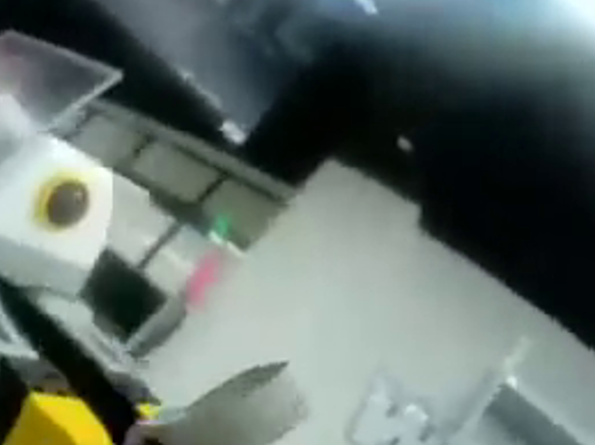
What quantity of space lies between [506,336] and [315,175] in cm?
164.8

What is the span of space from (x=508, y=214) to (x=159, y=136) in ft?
10.875

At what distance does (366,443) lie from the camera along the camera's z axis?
2.557 m

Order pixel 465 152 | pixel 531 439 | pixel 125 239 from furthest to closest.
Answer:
pixel 125 239
pixel 465 152
pixel 531 439

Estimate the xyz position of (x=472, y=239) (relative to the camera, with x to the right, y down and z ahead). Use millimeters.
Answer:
(1164, 64, 3112)

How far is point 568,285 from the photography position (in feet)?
8.998

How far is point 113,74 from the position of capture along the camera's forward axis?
0.566 metres

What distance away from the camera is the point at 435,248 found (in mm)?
3141

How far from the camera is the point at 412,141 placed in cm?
283.4

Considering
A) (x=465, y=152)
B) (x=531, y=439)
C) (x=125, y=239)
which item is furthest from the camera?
(x=125, y=239)

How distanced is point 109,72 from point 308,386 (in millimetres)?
2483

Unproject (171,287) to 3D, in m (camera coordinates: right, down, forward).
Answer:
(-1.011, 0.521, 3.803)

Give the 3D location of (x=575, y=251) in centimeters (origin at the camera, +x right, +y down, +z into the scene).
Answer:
(168.6, 6.6, 260.3)

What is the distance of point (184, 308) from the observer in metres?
2.828

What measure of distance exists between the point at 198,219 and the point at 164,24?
3.565m

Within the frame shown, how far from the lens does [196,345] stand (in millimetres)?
2868

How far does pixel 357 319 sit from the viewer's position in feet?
9.629

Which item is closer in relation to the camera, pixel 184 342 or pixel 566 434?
pixel 566 434

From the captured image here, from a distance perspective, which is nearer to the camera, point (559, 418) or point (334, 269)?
point (559, 418)

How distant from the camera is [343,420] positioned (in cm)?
263.7

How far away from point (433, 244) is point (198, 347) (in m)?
1.659

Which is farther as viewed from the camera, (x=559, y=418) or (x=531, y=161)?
(x=531, y=161)

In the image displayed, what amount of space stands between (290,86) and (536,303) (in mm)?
2799
